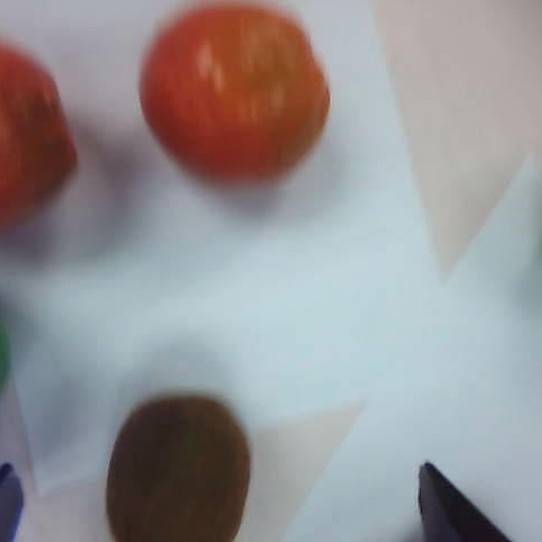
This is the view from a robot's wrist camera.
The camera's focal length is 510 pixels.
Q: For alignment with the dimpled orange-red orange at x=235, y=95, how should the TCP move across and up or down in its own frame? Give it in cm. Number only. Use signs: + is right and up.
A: -0.5, 3.8
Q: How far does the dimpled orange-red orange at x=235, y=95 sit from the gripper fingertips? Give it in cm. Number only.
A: 13.6
